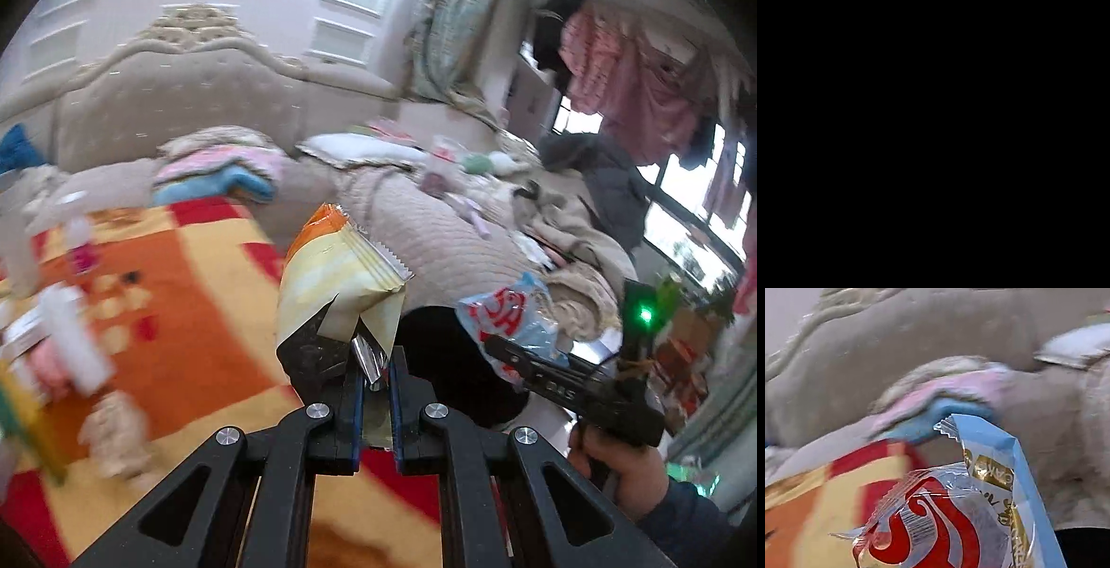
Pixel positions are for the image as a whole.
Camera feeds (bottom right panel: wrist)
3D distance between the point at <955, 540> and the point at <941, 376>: 111 centimetres
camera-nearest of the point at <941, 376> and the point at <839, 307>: the point at <941, 376>
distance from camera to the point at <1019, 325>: 163 centimetres
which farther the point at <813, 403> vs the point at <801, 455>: the point at <813, 403>
